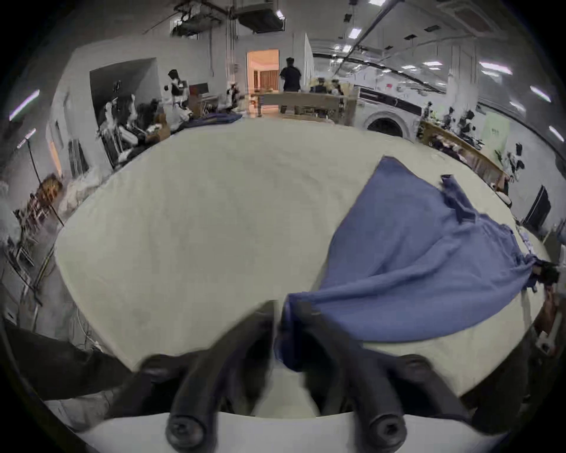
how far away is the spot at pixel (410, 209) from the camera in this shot It's roughly 23.4 cm from the lens.
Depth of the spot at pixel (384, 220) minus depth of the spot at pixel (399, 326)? Around 8.6 cm deeper.
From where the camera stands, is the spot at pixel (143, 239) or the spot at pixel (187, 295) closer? I'd say the spot at pixel (187, 295).
